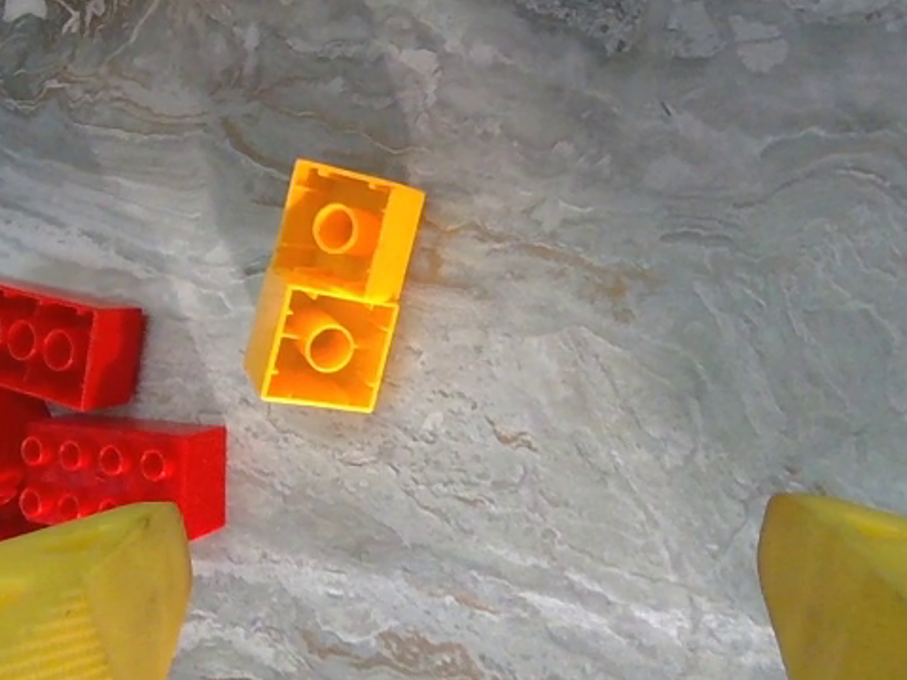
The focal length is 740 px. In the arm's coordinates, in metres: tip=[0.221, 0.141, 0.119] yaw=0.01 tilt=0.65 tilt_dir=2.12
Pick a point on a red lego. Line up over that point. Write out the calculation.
Red lego: at (36, 340)
Going straight down, the gripper lands at: (620, 427)
Offset right in the image ≈ -0.179 m
Offset up in the image ≈ 0.026 m
Image right, in the arm's axes = (cos(yaw), sin(yaw)) = (cos(0.01), sin(0.01)) = (1.000, 0.010)
Image up, in the arm's axes = (-sin(yaw), cos(yaw)) = (-0.010, 1.000)
Move = offset right × image right + offset up × image up = -0.179 × (1.000, 0.010) + 0.026 × (-0.010, 1.000) = (-0.179, 0.024) m
New position = tip + move = (0.221, 0.141) + (-0.179, 0.024) = (0.042, 0.165) m
Length of the move = √((-0.179)² + 0.024²) = 0.181 m
Lined up before moving (within 0.02 m)? 0.181 ≥ 0.02, so no
